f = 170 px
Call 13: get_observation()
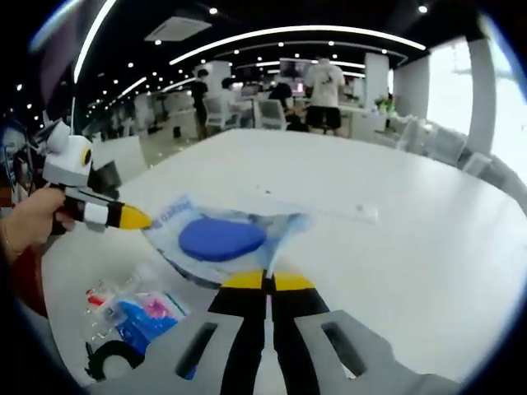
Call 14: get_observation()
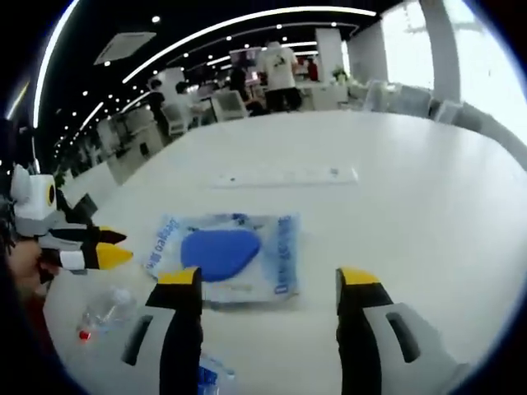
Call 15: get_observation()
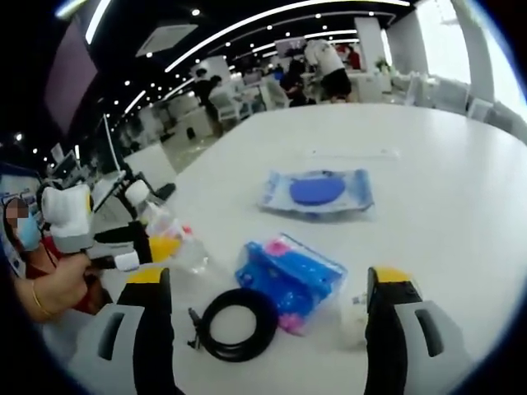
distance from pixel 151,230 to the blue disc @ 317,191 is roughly 0.28 metres
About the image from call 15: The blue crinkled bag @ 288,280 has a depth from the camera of 0.20 metres.
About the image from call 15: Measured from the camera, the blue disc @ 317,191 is 0.31 metres away.
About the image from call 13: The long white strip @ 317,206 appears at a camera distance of 0.33 metres.
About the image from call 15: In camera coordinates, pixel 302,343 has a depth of 0.14 metres.
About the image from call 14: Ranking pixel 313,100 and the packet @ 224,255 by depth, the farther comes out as pixel 313,100.
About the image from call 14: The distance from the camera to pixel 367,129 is 0.48 metres.
